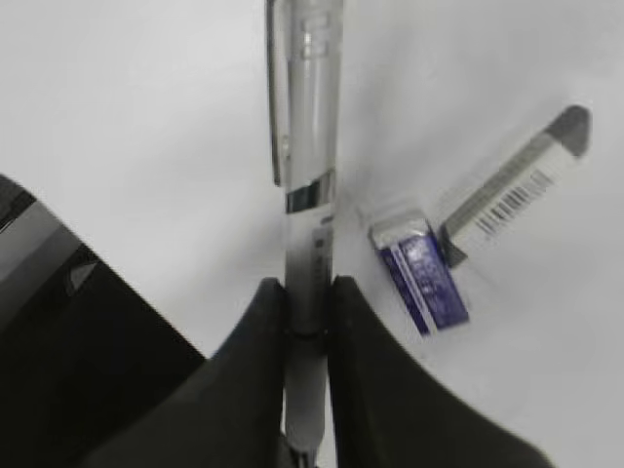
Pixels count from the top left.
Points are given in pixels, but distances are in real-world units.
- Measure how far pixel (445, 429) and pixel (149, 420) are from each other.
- 1.5 inches
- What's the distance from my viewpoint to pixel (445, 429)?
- 2.5 inches
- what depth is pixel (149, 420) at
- 2.5 inches
